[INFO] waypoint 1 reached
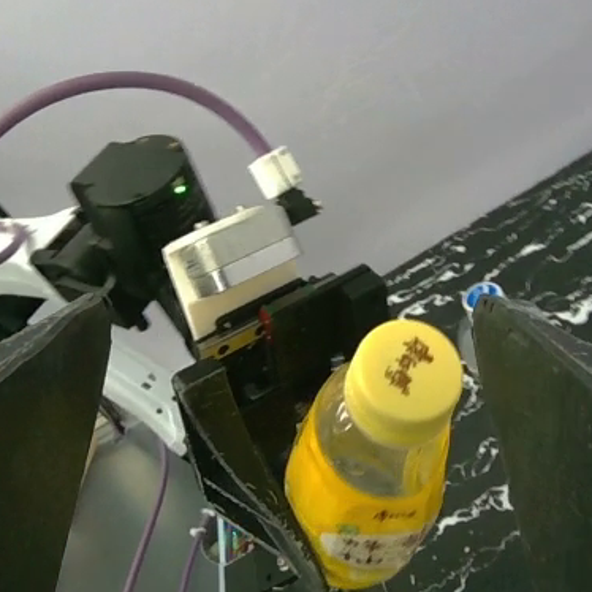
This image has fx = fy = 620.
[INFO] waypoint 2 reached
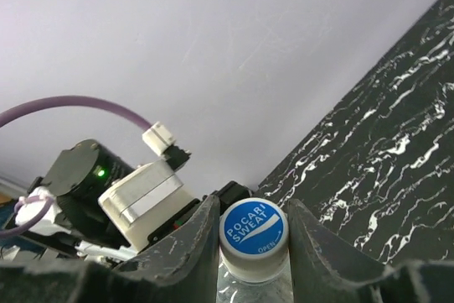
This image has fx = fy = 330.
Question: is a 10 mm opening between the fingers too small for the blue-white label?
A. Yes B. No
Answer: A.

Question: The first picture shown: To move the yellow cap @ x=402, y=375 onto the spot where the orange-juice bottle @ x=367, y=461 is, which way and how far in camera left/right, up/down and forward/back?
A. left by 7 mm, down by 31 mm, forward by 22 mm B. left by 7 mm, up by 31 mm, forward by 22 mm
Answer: A.

